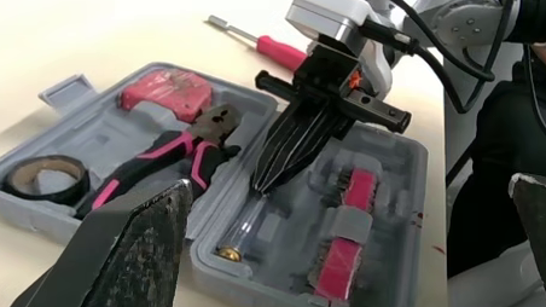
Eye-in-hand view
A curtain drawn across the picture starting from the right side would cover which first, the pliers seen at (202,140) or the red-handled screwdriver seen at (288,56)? the red-handled screwdriver
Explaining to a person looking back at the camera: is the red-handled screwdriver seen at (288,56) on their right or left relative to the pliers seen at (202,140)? left
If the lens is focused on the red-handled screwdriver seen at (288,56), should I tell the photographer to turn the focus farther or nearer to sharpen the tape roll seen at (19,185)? nearer
